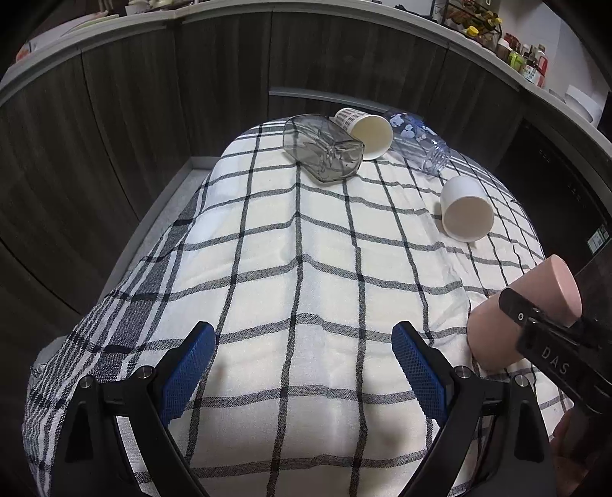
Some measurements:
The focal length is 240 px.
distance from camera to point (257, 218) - 9.1 inches
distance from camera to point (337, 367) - 6.1 inches
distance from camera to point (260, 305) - 7.0 inches
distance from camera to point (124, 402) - 1.9 inches
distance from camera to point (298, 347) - 6.3 inches
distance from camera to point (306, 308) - 7.0 inches
